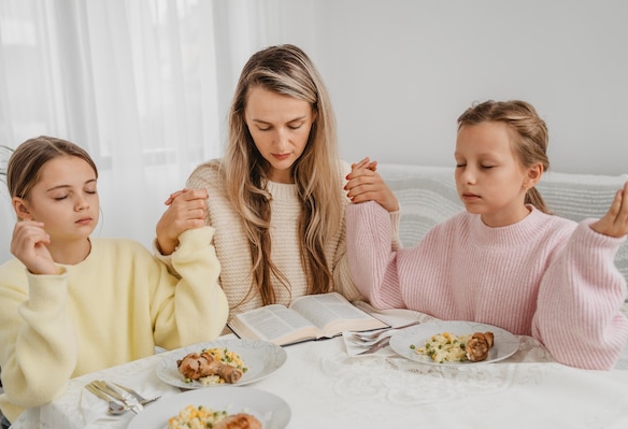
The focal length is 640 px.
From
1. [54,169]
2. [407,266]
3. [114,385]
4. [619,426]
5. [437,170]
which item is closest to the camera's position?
[619,426]

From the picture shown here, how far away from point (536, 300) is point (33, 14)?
2318 mm

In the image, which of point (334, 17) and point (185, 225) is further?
point (334, 17)

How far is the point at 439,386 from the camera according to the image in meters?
1.06

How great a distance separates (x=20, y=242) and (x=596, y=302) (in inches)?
39.5

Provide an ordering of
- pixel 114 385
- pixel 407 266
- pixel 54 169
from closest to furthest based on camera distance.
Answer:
1. pixel 114 385
2. pixel 54 169
3. pixel 407 266

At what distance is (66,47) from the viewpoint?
9.03ft

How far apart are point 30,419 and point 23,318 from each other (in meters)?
0.18

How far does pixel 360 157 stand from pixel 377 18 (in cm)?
69

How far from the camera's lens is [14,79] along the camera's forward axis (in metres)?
2.62

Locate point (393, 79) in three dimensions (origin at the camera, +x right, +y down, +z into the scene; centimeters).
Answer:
(37, -64, 301)

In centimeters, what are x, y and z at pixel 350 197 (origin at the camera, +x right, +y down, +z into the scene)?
(9, -4, 162)

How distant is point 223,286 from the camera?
5.42 feet

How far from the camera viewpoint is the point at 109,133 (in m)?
2.90

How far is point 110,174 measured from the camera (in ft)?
9.58

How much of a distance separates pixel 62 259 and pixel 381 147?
202 cm

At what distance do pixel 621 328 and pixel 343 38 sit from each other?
2.45 m

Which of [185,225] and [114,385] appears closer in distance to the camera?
[114,385]

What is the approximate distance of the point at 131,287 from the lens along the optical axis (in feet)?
4.65

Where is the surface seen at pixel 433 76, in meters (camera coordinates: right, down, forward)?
(0.53, -0.60, 2.80)

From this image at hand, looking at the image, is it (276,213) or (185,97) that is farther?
(185,97)

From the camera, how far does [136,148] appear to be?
292cm

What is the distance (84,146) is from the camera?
2.84 metres
